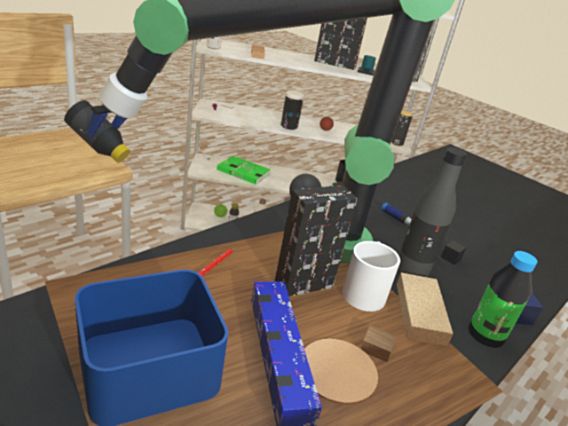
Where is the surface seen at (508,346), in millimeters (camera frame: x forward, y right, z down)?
(719, 335, 200)

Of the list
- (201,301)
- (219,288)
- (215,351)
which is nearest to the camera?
(215,351)

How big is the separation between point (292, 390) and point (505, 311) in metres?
0.337

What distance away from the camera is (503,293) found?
2.192 feet

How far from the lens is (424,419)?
1.910ft

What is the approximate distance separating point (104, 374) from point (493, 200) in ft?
3.236

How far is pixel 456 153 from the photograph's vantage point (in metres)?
0.723

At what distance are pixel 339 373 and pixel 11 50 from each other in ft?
4.720

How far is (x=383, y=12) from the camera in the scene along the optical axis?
2.153 feet

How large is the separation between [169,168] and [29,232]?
83.7 centimetres

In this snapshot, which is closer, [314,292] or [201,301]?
[201,301]

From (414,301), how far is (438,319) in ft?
0.144

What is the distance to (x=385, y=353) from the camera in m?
0.646

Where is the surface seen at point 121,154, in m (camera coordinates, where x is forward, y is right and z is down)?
(0.782, -0.265, -0.094)

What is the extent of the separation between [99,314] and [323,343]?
293 millimetres

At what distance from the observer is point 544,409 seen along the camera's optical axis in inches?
61.84

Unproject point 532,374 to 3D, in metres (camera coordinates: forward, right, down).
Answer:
(1.701, 0.880, 0.570)

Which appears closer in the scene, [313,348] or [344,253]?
[313,348]

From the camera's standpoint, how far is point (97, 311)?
0.587 metres

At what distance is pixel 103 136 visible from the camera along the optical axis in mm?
770

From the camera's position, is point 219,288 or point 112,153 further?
point 112,153

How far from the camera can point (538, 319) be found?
78.6 centimetres

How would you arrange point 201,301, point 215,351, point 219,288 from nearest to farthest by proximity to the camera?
1. point 215,351
2. point 201,301
3. point 219,288
